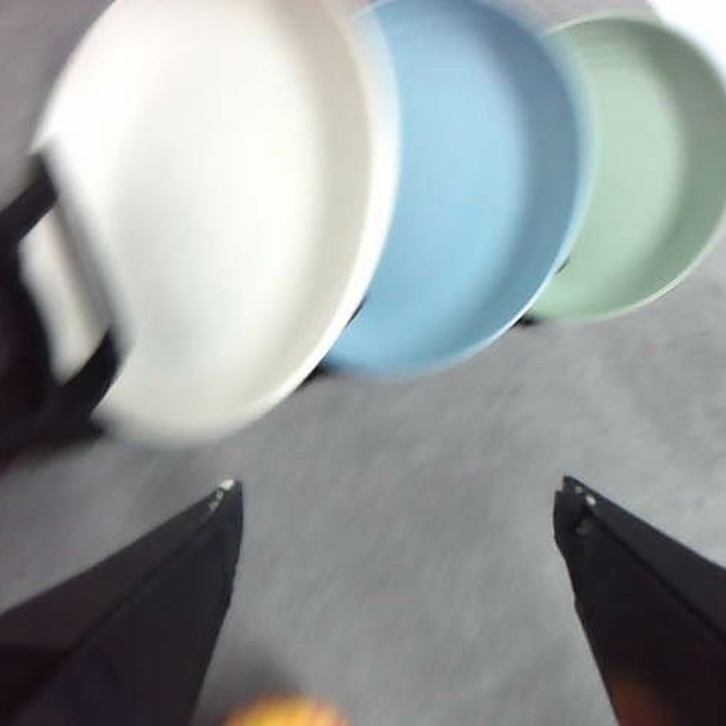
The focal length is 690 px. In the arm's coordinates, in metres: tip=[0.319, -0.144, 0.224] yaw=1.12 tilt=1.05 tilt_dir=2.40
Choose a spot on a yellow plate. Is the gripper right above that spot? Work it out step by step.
Yellow plate: at (207, 210)
Where the gripper would land: (175, 702)
Error right in the picture ≈ -0.039 m (measured parallel to the ground, though from here the point appears right of the landing spot)
Error up in the picture ≈ 0.187 m
Picture right, in the arm's axes = (cos(yaw), sin(yaw)) = (cos(1.12), sin(1.12)) = (0.436, 0.900)
Picture up, in the arm's axes = (-sin(yaw), cos(yaw)) = (-0.900, 0.436)
Move = error right · picture right + error up · picture up = -0.039 · (0.436, 0.900) + 0.187 · (-0.900, 0.436) = (-0.185, 0.046) m
Target = tip + move = (0.319, -0.144) + (-0.185, 0.046) = (0.134, -0.098) m
Length of the move = √((-0.185)² + 0.046²) = 0.191 m
Lined up (within 0.02 m)? 0.191 ≥ 0.02, so no
